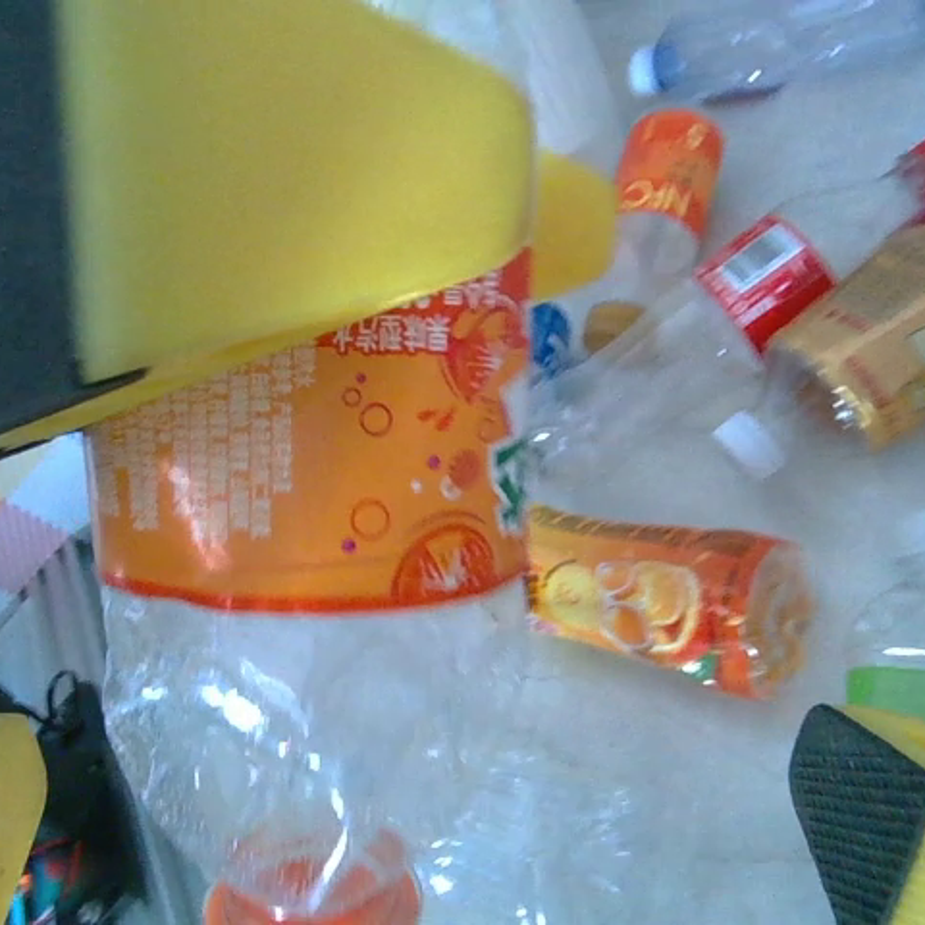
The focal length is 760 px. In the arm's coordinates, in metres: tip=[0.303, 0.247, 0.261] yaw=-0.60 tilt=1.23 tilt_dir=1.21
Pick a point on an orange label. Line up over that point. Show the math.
Orange label: pixel (320, 465)
Spot straight below the gripper: (417, 750)
Error right in the image: about 0.010 m, after correcting for the viewing angle (in raw pixels, the point is left of the landing spot)
Error up in the image: about 0.019 m
Image right, in the arm's axes = (cos(yaw), sin(yaw)) = (cos(-0.60), sin(-0.60)) = (0.825, -0.565)
Image up, in the arm's axes = (-sin(yaw), cos(yaw)) = (0.565, 0.825)
Move = error right * image right + error up * image up = 0.010 * (0.825, -0.565) + 0.019 * (0.565, 0.825) = (0.019, 0.010) m
New position = tip + move = (0.303, 0.247) + (0.019, 0.010) = (0.322, 0.257) m
Distance to move = sqrt(0.019^2 + 0.010^2) = 0.021 m
Lined up to begin with (within 0.02 m)? 0.021 >= 0.02, so no
